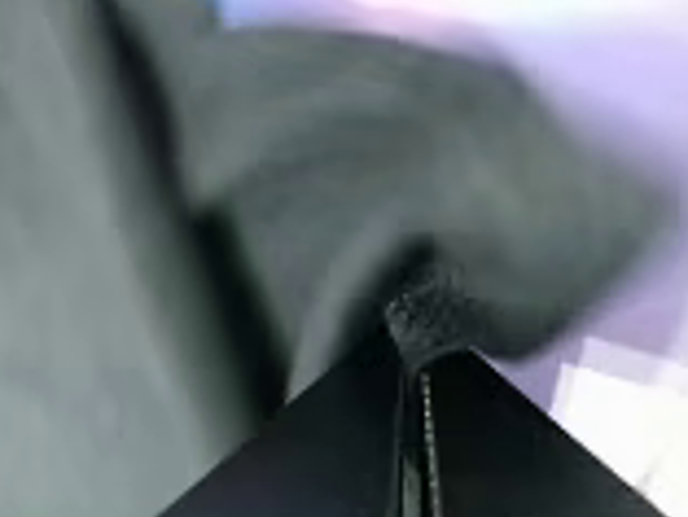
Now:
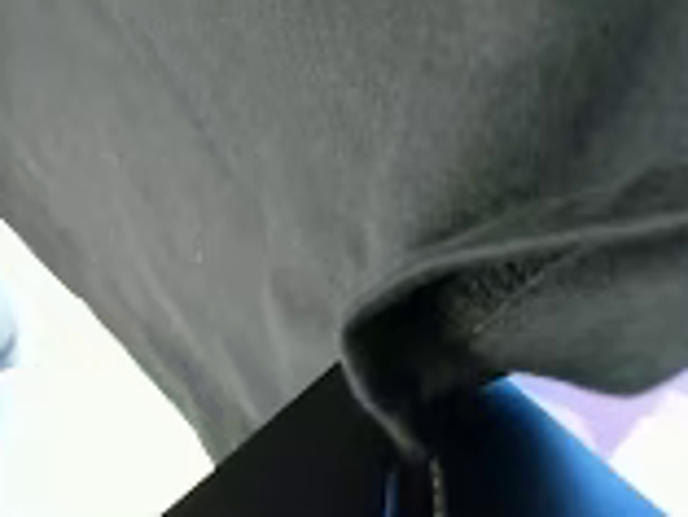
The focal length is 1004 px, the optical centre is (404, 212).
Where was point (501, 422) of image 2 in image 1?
on the gripper
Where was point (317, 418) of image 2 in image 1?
on the gripper
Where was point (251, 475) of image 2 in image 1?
on the gripper
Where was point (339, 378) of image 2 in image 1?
on the gripper
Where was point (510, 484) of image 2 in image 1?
on the gripper
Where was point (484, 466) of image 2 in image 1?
on the gripper
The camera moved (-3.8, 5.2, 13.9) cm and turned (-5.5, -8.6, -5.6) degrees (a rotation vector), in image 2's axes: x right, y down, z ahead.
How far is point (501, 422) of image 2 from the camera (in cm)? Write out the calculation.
Same point in image 1: it moves with the camera, so can't triangulate
Depth ≈ 12.3 cm
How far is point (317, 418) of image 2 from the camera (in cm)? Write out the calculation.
Same point in image 1: it moves with the camera, so can't triangulate
Depth ≈ 12.3 cm
